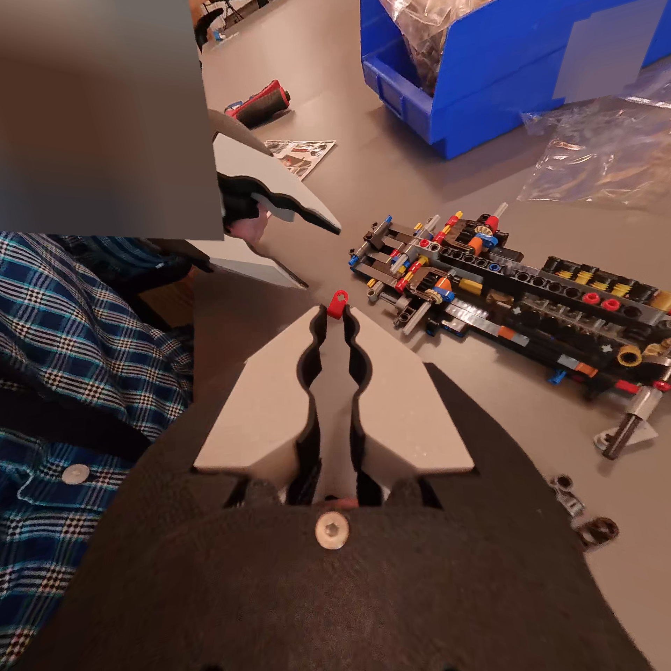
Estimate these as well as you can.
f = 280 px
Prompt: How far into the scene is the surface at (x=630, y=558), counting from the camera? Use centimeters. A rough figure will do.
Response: 12 centimeters

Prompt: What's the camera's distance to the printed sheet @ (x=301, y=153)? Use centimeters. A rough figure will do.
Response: 39 centimeters

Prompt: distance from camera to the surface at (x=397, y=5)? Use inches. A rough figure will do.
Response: 10 inches

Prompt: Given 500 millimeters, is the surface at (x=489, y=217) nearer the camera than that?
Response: yes

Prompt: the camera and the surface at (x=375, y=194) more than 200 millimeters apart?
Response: yes

